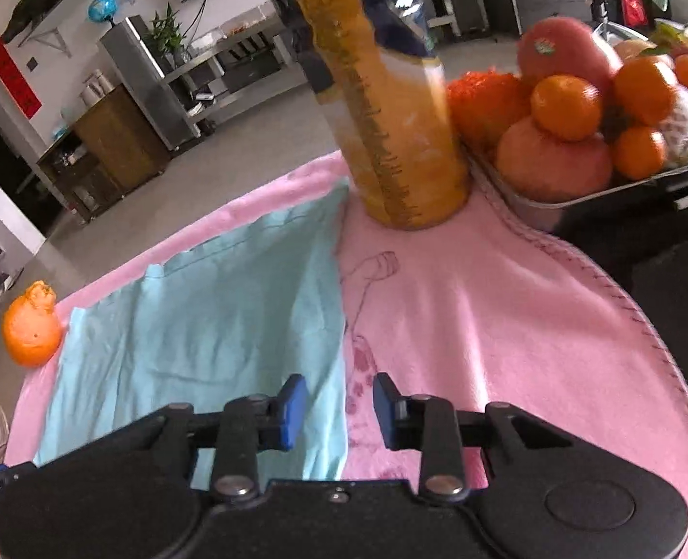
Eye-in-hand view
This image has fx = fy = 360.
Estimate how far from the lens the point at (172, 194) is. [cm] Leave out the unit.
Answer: 162.6
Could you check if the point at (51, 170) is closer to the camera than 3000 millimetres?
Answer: Yep
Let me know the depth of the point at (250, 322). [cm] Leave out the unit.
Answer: 25.7
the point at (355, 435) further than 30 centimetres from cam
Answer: Nope
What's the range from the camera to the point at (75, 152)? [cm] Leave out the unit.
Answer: 170.3
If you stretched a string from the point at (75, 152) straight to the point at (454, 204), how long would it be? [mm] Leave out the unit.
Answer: 2407
